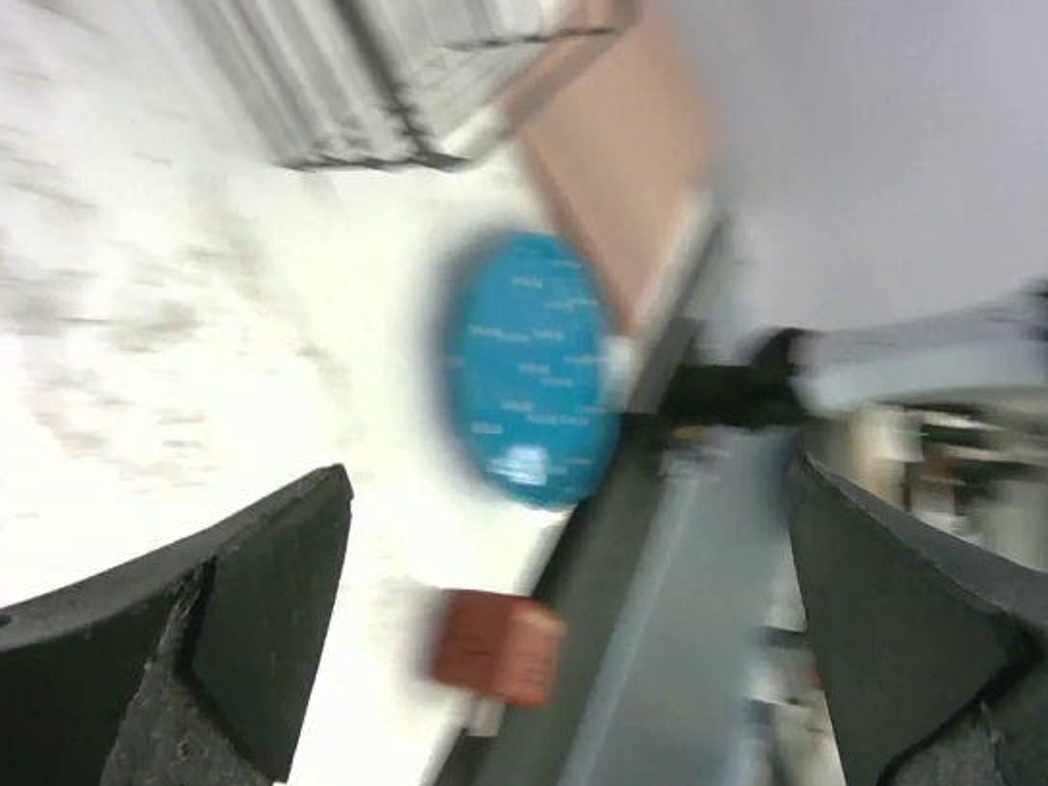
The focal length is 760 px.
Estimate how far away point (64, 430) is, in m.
0.285
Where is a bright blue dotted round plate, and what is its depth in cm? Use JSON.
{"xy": [524, 372], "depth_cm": 53.7}
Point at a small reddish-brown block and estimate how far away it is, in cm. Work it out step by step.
Pixel: (496, 648)
Edges: (441, 632), (555, 660)
Size in the image = sqrt((555 - 441)^2 + (660 - 632)^2) = 117 px
Real size: about 7.2 cm
Distance from the camera = focal length * real size / size in the image = 760 * 7.2 / 117 = 46.8 cm
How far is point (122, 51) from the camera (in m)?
0.308
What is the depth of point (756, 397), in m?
0.707
